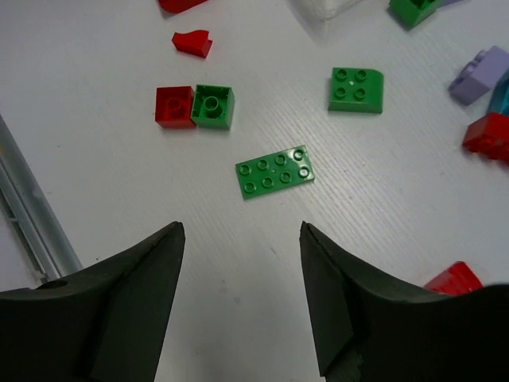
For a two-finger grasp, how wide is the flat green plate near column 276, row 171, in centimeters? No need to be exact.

3 cm

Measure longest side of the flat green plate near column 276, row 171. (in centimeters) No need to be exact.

6 cm

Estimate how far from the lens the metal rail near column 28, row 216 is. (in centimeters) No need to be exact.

30 cm

